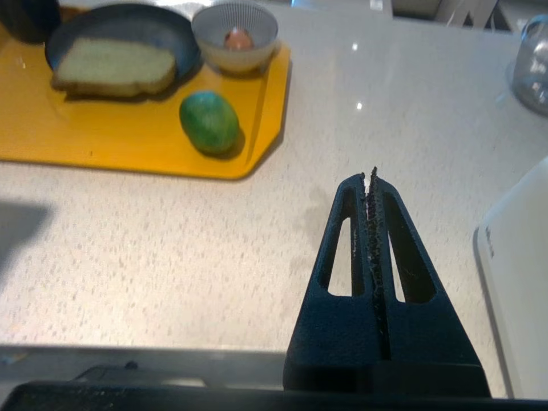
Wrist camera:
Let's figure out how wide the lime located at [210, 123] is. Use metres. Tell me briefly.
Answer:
Approximately 0.058m.
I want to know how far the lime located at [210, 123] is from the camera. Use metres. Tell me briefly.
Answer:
0.403m.
